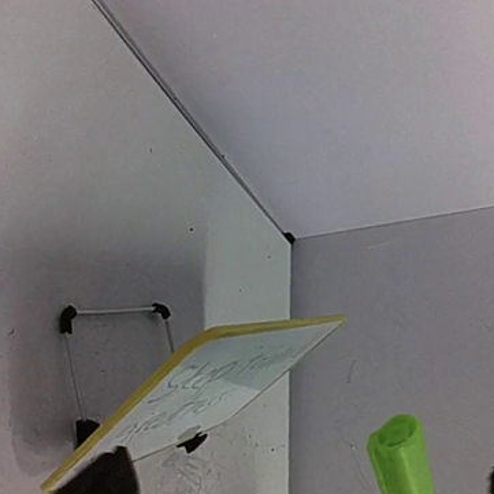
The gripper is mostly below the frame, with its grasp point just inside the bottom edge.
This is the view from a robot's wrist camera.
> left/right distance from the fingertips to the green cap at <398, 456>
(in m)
For the green cap at <398, 456>: 0.021 meters to the right.
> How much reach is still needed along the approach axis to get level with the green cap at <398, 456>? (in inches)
It's 0.5 inches.
